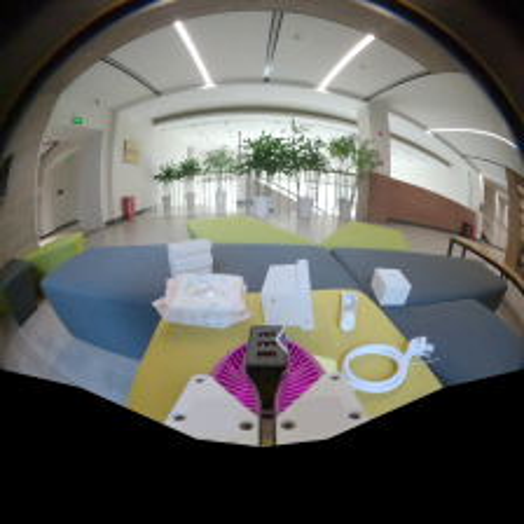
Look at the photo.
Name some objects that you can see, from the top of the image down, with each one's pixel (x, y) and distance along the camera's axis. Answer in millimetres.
1. potted plant: [263, 157], 3525 mm
2. potted plant: [354, 160], 3743 mm
3. potted plant: [218, 162], 5170 mm
4. potted plant: [305, 162], 3598 mm
5. potted plant: [188, 169], 5225 mm
6. potted plant: [167, 174], 5217 mm
7. red fire extinguisher: [129, 204], 4061 mm
8. green ottoman: [237, 228], 1215 mm
9. green ottoman: [356, 235], 1156 mm
10. white box: [389, 286], 428 mm
11. white box: [286, 288], 295 mm
12. blue ottoman: [104, 298], 471 mm
13. white tube: [349, 300], 348 mm
14. tissue pack: [211, 300], 317 mm
15. white cable: [419, 347], 216 mm

